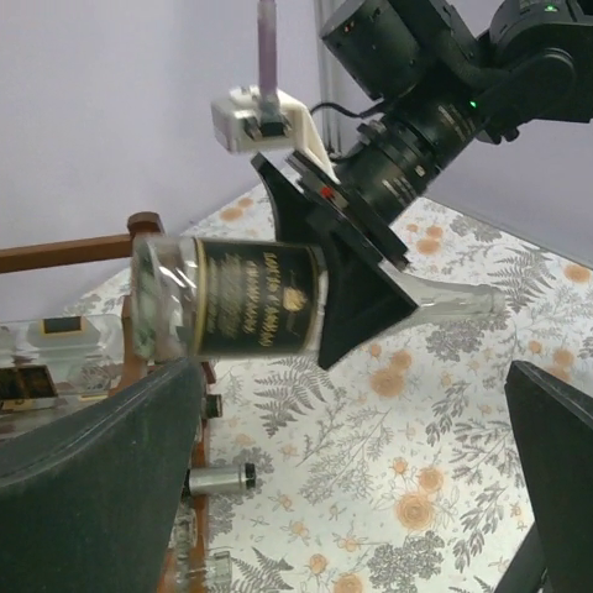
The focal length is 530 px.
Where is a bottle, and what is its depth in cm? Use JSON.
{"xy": [40, 358], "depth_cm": 50.2}
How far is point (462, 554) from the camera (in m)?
0.55
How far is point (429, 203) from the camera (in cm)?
96.8
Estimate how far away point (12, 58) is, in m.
0.61
